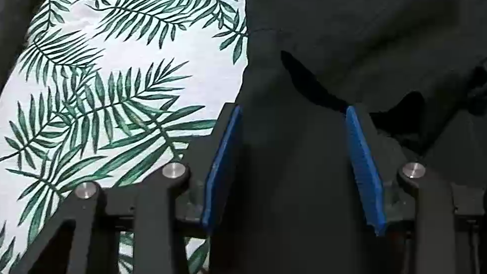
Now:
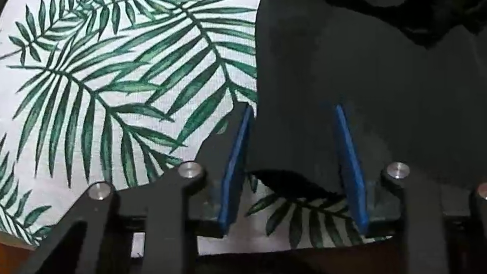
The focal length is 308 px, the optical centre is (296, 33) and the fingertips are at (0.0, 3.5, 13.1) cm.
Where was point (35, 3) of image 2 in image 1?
[26, 99]
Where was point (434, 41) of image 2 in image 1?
[431, 143]
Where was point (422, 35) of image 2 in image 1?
[415, 143]
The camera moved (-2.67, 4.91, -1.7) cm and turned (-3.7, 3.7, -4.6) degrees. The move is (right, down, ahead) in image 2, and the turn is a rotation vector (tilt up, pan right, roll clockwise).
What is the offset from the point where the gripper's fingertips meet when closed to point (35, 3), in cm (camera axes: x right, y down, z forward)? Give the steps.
In image 1: (26, 99)
Lens distortion: too large to triangulate
Depth by eye: about 17.6 cm
Right of the camera: about -20.5 cm
Down from the camera: about -2.4 cm
Offset = (right, down, depth) - fingertips = (-20.5, -2.4, 17.6) - (0.0, 3.5, 13.1) = (-20.5, -5.9, 4.5) cm
Between the fingers? no
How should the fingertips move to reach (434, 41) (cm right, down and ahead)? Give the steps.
In image 1: (431, 143)
Lens distortion: too large to triangulate
Depth by eye: about 17.0 cm
Right of the camera: about 8.3 cm
Down from the camera: about 0.4 cm
Offset = (right, down, depth) - fingertips = (8.3, 0.4, 17.0) - (0.0, 3.5, 13.1) = (8.3, -3.1, 3.9) cm
Between the fingers? no
